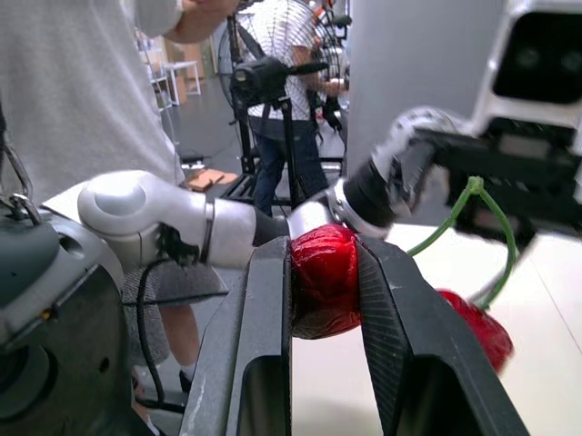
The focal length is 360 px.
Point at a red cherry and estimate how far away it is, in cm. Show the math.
Pixel: (326, 300)
Endpoints: (321, 227), (327, 336)
Size in pixels = √((327 - 321)² + (336 - 227)²) = 109 px
Real size ≈ 3.0 cm
Depth = focal length × real size / size in pixels = 360 × 3.0 / 109 = 9.9 cm
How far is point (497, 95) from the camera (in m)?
0.16
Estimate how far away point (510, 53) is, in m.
0.15
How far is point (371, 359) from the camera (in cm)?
7.9
